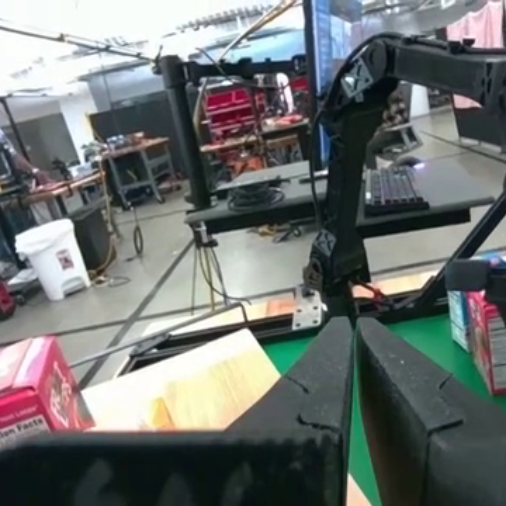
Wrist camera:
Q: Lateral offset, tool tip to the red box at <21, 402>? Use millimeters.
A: 164 millimeters to the left or so.
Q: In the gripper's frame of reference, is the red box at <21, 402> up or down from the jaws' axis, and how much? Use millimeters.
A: Move the gripper 99 millimeters down.
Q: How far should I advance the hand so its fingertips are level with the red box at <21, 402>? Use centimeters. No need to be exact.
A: Still 10 centimeters.
